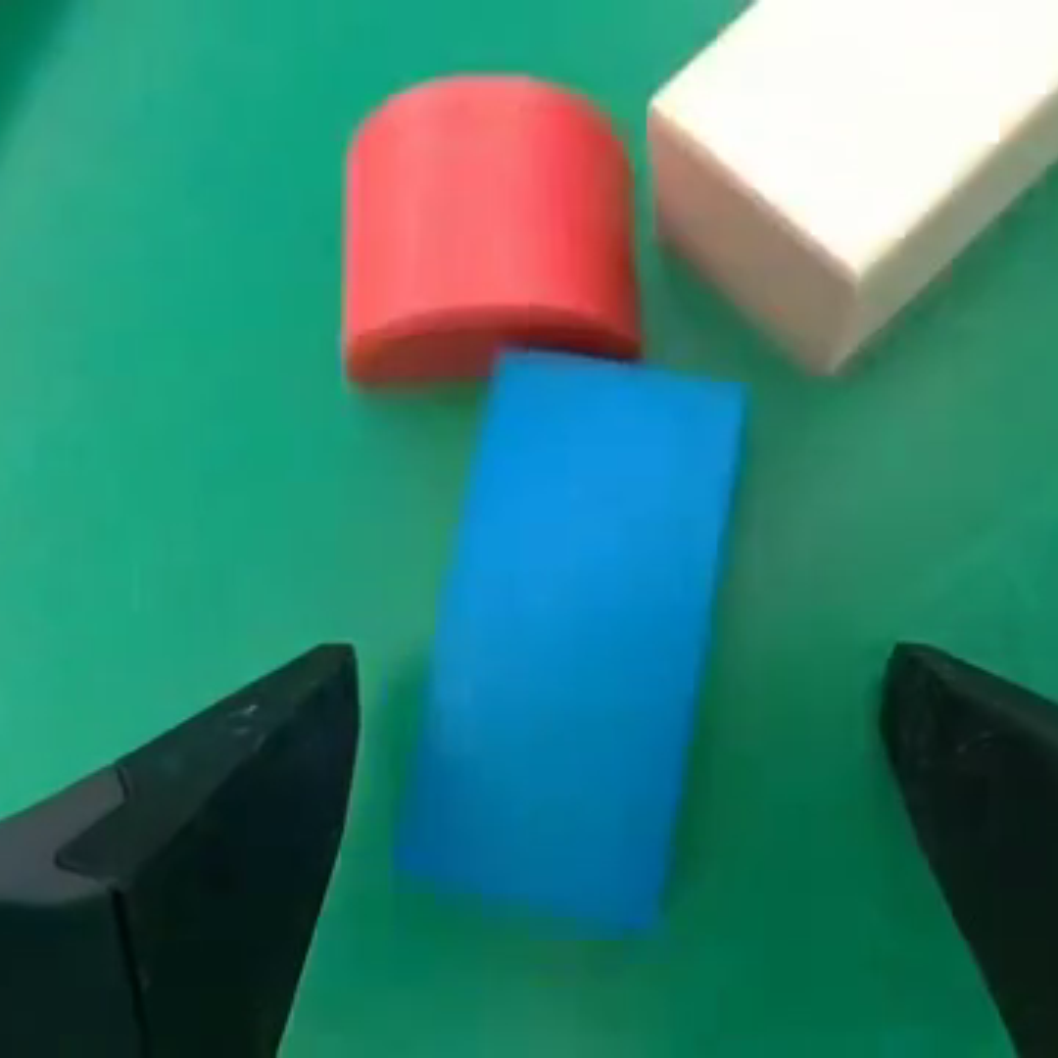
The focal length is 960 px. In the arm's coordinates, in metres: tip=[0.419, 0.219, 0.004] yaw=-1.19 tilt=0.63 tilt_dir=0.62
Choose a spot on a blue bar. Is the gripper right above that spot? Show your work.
Blue bar: pixel (574, 636)
Going straight down, the gripper lands at: (624, 703)
Offset right in the image ≈ -0.003 m
Offset up in the image ≈ 0.004 m
Image right, in the arm's axes = (cos(yaw), sin(yaw)) = (cos(-1.19), sin(-1.19)) = (0.372, -0.928)
Image up, in the arm's axes = (-sin(yaw), cos(yaw)) = (0.928, 0.372)
Move = offset right × image right + offset up × image up = -0.003 × (0.372, -0.928) + 0.004 × (0.928, 0.372) = (0.003, 0.004) m
New position = tip + move = (0.419, 0.219) + (0.003, 0.004) = (0.422, 0.223) m
Distance to move = √(0.003² + 0.004²) = 0.005 m
Lined up (within 0.02 m)? 0.005 < 0.02, so yes
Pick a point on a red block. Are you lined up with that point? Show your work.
Red block: pixel (492, 227)
Going straight down, the gripper lands at: (624, 703)
Offset right in the image ≈ -0.011 m
Offset up in the image ≈ 0.050 m
Image right, in the arm's axes = (cos(yaw), sin(yaw)) = (cos(-1.19), sin(-1.19)) = (0.372, -0.928)
Image up, in the arm's axes = (-sin(yaw), cos(yaw)) = (0.928, 0.372)
Move = offset right × image right + offset up × image up = -0.011 × (0.372, -0.928) + 0.050 × (0.928, 0.372) = (0.042, 0.029) m
New position = tip + move = (0.419, 0.219) + (0.042, 0.029) = (0.461, 0.248) m
Distance to move = √(0.042² + 0.029²) = 0.051 m
Lined up (within 0.02 m)? 0.051 ≥ 0.02, so no
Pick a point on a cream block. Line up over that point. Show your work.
Cream block: pixel (915, 133)
Going straight down, the gripper lands at: (624, 703)
Offset right in the image ≈ 0.031 m
Offset up in the image ≈ 0.049 m
Image right, in the arm's axes = (cos(yaw), sin(yaw)) = (cos(-1.19), sin(-1.19)) = (0.372, -0.928)
Image up, in the arm's axes = (-sin(yaw), cos(yaw)) = (0.928, 0.372)
Move = offset right × image right + offset up × image up = 0.031 × (0.372, -0.928) + 0.049 × (0.928, 0.372) = (0.057, -0.011) m
New position = tip + move = (0.419, 0.219) + (0.057, -0.011) = (0.476, 0.208) m
Distance to move = √(0.057² + (-0.011)²) = 0.058 m
Lined up already (within 0.02 m)? 0.058 ≥ 0.02, so no
